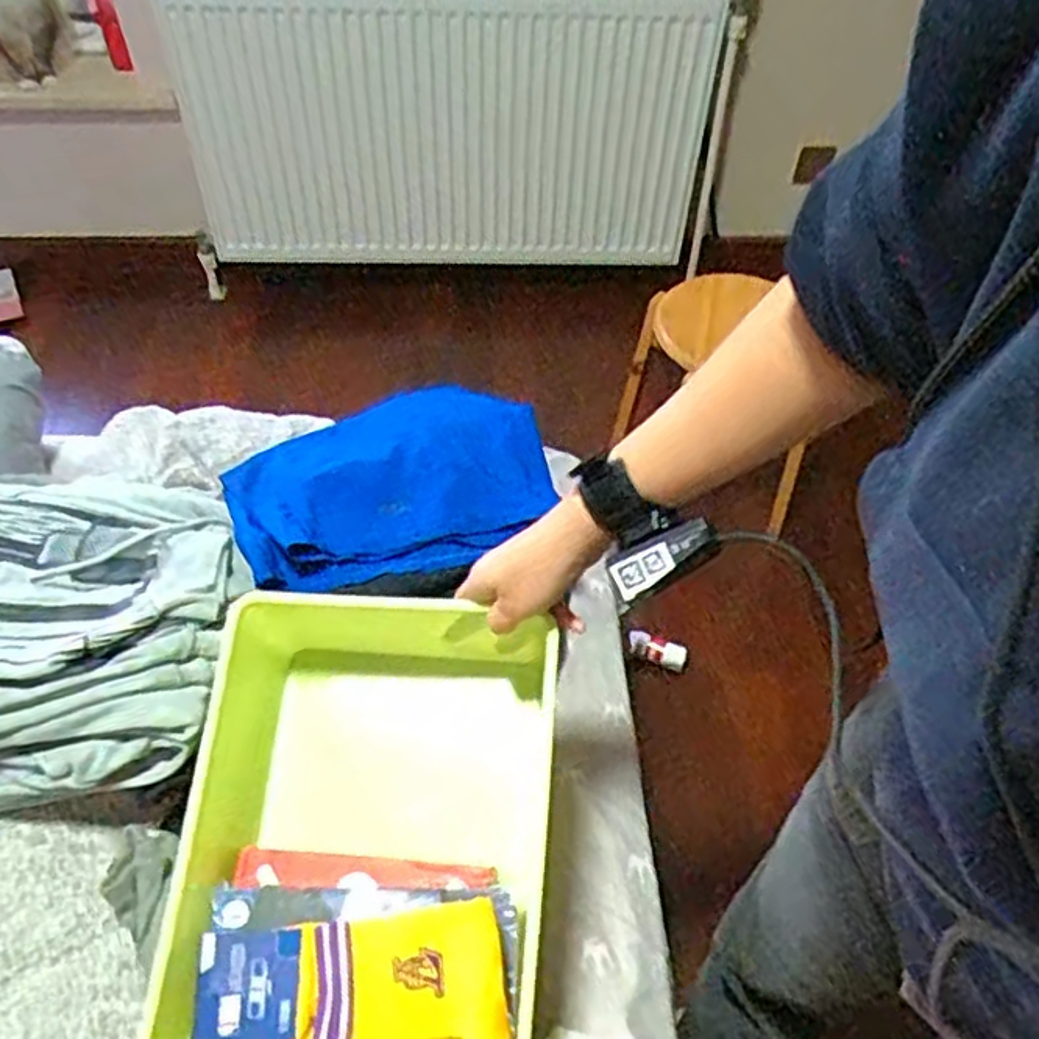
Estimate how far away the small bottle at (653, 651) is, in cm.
153.5
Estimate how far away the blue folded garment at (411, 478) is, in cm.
90.2
